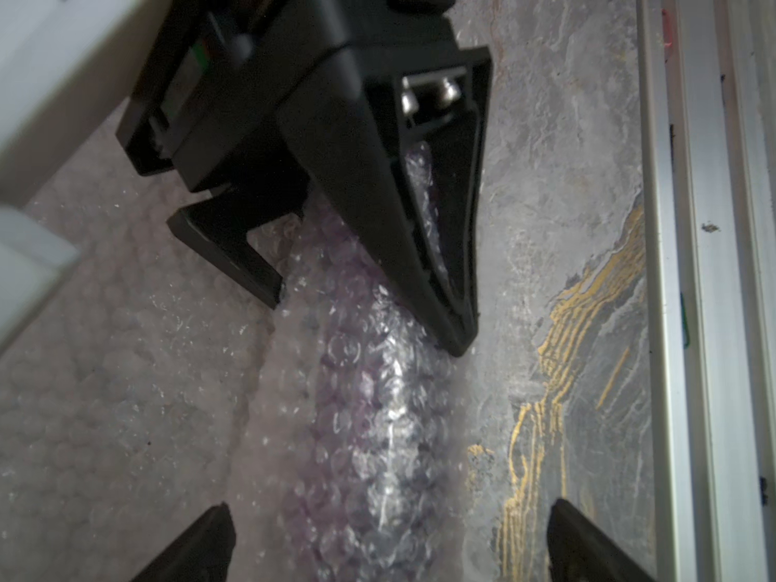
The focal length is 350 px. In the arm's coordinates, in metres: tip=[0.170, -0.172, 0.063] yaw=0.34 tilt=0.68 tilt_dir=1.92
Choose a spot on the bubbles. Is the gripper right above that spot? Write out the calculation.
Bubbles: pixel (375, 458)
Where the gripper would land: (388, 516)
Offset right in the picture ≈ -0.003 m
Offset up in the picture ≈ 0.015 m
Picture right, in the arm's axes = (cos(yaw), sin(yaw)) = (cos(0.34), sin(0.34)) = (0.943, 0.333)
Picture up, in the arm's axes = (-sin(yaw), cos(yaw)) = (-0.333, 0.943)
Move = offset right × picture right + offset up × picture up = -0.003 × (0.943, 0.333) + 0.015 × (-0.333, 0.943) = (-0.008, 0.013) m
New position = tip + move = (0.170, -0.172) + (-0.008, 0.013) = (0.162, -0.159) m
Distance to move = √((-0.008)² + 0.013²) = 0.015 m
Lined up (within 0.02 m)? 0.015 < 0.02, so yes
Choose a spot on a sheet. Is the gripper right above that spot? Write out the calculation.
Sheet: pixel (87, 377)
Where the gripper would land: (388, 516)
Offset right in the picture ≈ -0.131 m
Offset up in the picture ≈ 0.039 m
Picture right, in the arm's axes = (cos(yaw), sin(yaw)) = (cos(0.34), sin(0.34)) = (0.943, 0.333)
Picture up, in the arm's axes = (-sin(yaw), cos(yaw)) = (-0.333, 0.943)
Move = offset right × picture right + offset up × picture up = -0.131 × (0.943, 0.333) + 0.039 × (-0.333, 0.943) = (-0.137, -0.007) m
New position = tip + move = (0.170, -0.172) + (-0.137, -0.007) = (0.033, -0.179) m
Distance to move = √((-0.137)² + (-0.007)²) = 0.137 m
Lined up (within 0.02 m)? 0.137 ≥ 0.02, so no
